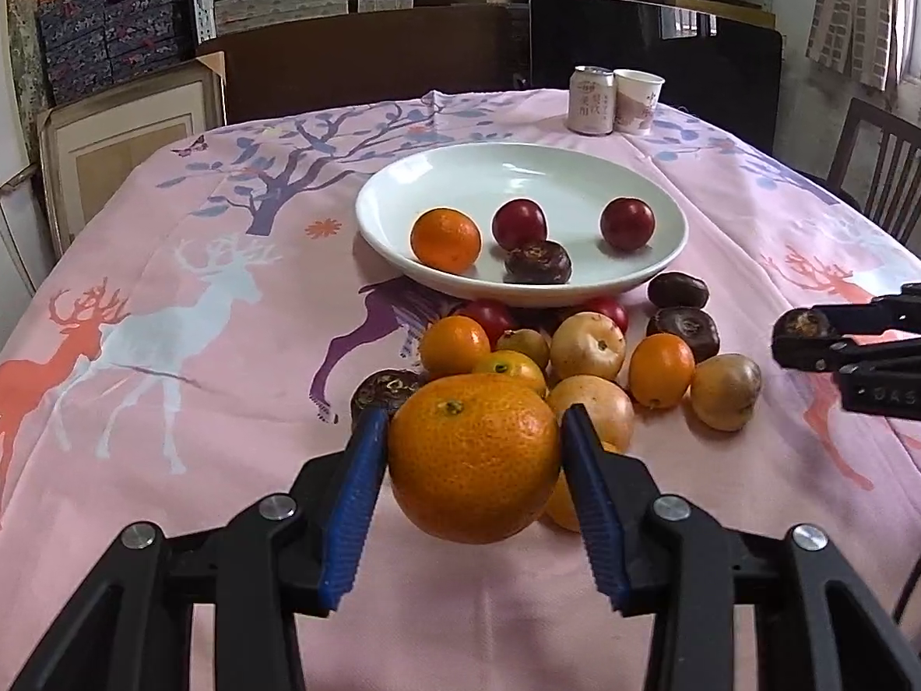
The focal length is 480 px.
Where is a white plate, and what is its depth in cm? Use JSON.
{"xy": [477, 178], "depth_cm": 44.7}
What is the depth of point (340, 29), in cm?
112.9
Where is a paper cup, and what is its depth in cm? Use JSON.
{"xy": [637, 86], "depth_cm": 57.7}
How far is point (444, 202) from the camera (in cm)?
41.4
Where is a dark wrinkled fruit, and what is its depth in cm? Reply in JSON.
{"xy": [694, 325], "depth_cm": 26.2}
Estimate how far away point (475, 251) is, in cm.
30.8
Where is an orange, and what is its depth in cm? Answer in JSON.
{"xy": [472, 445], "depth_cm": 10.3}
